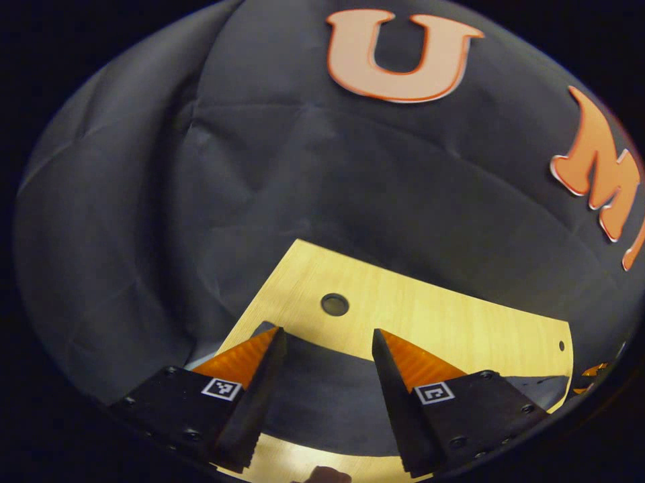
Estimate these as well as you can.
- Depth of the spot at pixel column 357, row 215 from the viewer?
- 0.485 m or so.
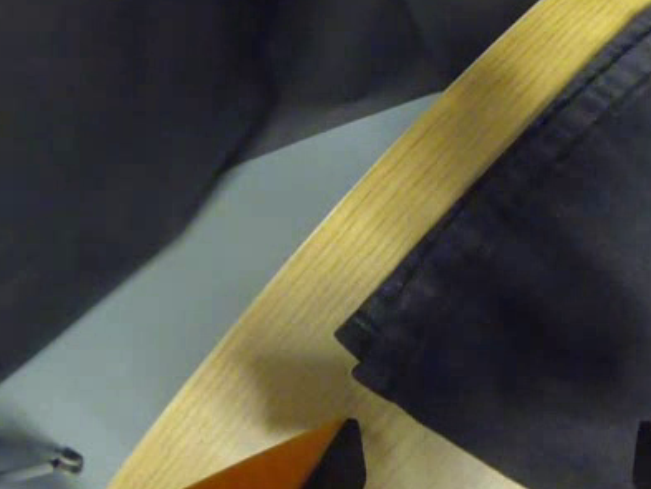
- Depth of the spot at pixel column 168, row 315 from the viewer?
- 1.027 m or so.
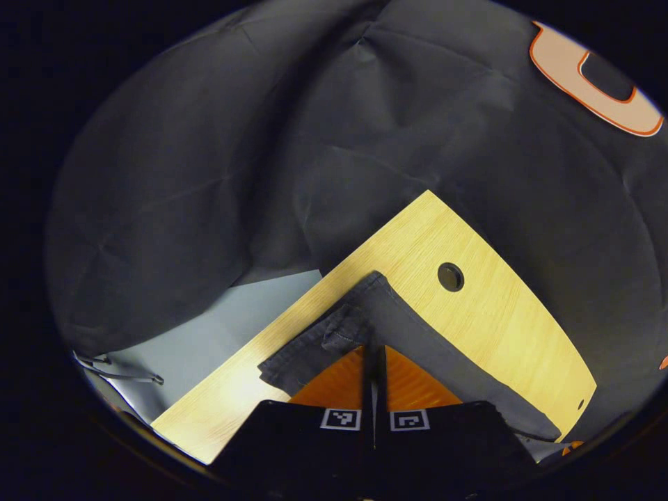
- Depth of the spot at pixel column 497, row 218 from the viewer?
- 0.379 m or so.
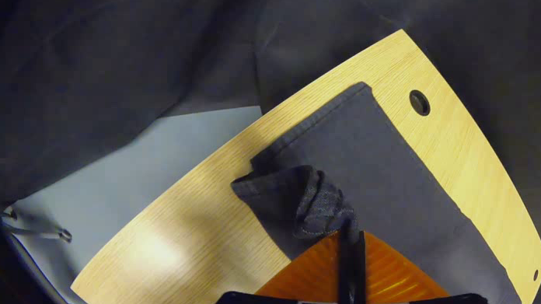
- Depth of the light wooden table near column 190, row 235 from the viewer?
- 0.222 m or so.
